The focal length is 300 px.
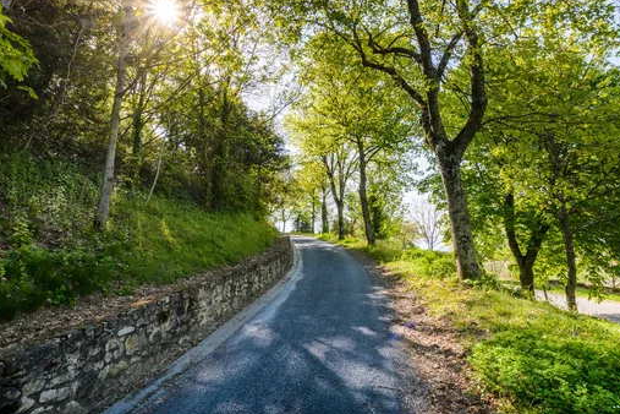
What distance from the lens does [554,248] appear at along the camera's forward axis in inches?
572

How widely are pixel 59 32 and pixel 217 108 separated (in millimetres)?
7325

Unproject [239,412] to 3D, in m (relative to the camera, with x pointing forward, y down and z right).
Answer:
(4.31, 2.83, -1.00)

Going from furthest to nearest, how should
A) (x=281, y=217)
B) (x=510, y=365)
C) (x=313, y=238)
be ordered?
(x=281, y=217)
(x=313, y=238)
(x=510, y=365)

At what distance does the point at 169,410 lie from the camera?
4.32 m

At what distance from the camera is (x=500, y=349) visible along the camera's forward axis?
5.20 m

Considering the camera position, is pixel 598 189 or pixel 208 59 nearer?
pixel 208 59

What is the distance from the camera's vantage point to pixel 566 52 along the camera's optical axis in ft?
28.4

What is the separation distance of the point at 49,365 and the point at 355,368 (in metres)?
4.46

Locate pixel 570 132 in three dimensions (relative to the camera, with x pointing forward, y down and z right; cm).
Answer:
(1022, -247, 859)

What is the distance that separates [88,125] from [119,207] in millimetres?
3103

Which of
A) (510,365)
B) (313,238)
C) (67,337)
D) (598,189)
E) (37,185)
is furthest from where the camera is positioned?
(313,238)

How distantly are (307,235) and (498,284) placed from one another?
31.9m

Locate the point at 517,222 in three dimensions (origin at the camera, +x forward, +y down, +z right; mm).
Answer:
(14223, 660, 9453)

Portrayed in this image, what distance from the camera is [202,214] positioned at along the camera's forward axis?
44.2 feet

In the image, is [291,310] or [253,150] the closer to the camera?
[291,310]

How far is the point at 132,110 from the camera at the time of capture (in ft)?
39.8

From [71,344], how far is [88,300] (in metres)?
1.93

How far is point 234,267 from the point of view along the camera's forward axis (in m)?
10.5

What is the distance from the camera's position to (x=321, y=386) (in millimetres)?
4955

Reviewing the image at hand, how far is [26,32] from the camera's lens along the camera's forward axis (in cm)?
668

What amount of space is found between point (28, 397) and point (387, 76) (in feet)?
48.3

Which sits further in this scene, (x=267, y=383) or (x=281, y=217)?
(x=281, y=217)
